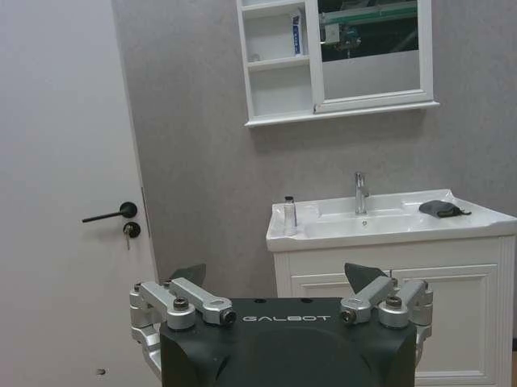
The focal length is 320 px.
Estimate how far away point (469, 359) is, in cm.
108.2
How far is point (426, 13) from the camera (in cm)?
122.1
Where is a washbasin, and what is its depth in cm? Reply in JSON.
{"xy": [388, 226], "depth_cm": 135.9}
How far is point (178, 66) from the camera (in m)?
1.447
